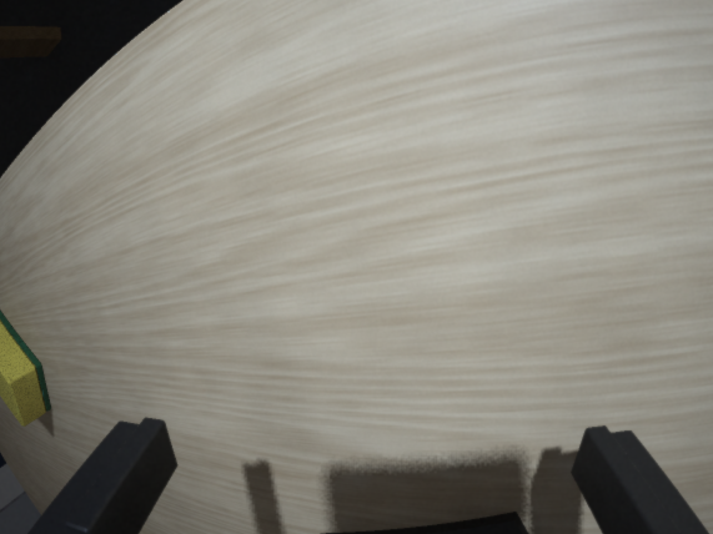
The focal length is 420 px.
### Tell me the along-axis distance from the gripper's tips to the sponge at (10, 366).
5.5 inches.

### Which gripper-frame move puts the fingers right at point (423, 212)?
Right: 0.5 inches, up: 1.9 inches and forward: 1.7 inches.

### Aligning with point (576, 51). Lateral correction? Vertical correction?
Right: 1.9 inches and up: 3.6 inches.

